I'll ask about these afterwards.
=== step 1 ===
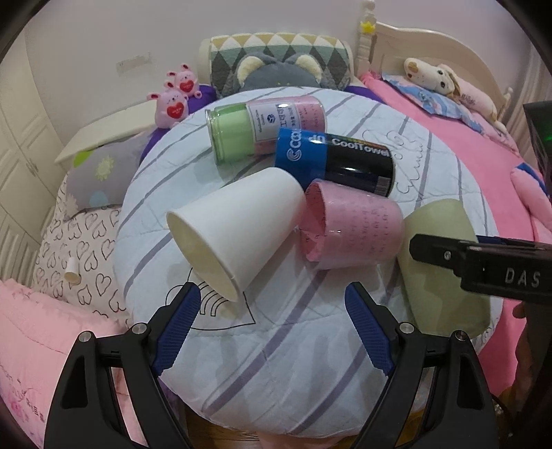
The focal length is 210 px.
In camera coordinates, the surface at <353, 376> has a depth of 116mm.
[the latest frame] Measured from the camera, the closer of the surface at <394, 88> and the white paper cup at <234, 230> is the white paper cup at <234, 230>.
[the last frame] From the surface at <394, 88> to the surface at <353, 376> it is 1255mm.
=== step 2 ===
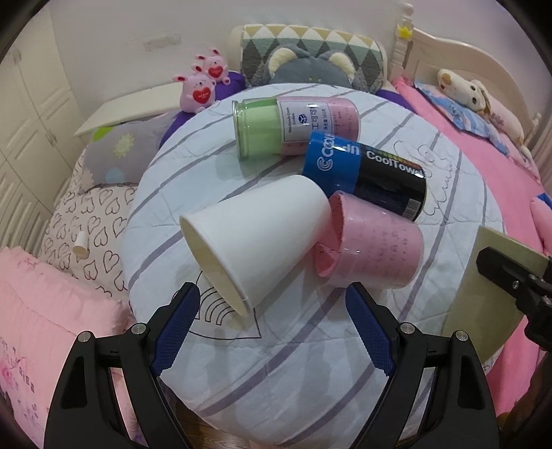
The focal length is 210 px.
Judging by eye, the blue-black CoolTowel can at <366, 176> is 145mm from the camera.
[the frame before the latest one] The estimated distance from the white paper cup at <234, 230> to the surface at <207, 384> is 112mm.
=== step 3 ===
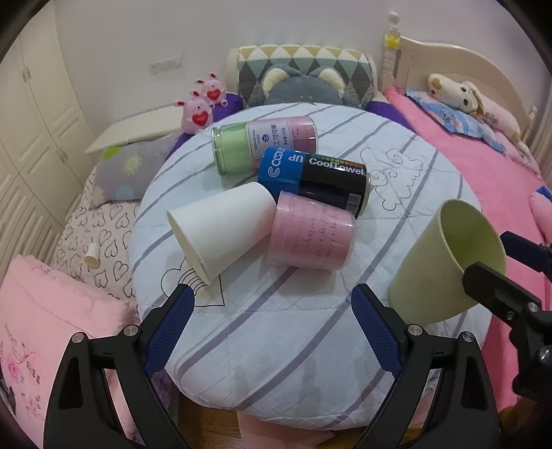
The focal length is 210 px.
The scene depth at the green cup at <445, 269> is 92mm.
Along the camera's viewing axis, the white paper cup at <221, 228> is 159mm out.
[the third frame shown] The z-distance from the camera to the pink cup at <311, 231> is 161mm.
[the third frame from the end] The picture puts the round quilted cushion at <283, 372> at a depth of 121mm.
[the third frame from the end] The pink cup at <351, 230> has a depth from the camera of 130mm.
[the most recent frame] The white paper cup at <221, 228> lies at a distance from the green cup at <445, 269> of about 158mm.
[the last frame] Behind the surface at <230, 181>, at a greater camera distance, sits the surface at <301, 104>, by 147mm.
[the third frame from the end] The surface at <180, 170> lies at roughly 232mm from the camera.
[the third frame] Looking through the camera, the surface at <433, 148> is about 317mm away.
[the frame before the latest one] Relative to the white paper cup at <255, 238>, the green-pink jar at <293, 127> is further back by 78mm.
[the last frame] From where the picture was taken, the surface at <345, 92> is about 767mm away.
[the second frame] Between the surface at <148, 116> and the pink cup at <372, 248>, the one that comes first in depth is the pink cup at <372, 248>.
